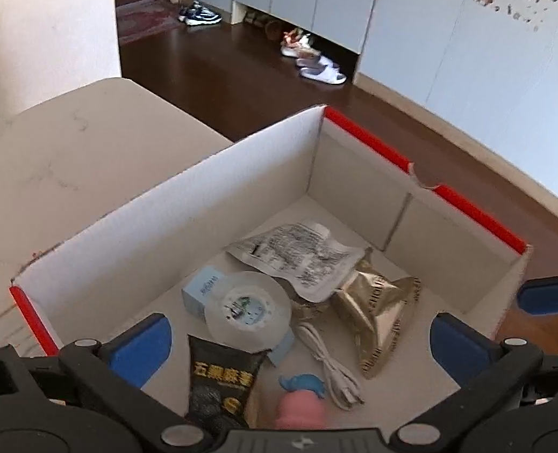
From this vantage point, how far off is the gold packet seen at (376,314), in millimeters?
298 mm.
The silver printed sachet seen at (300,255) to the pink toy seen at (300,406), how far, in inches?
4.5 in.
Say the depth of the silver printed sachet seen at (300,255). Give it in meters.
0.314 m.
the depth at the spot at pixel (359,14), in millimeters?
2067 mm.
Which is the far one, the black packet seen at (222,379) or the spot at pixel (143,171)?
The spot at pixel (143,171).
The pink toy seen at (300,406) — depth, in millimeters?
250 mm.
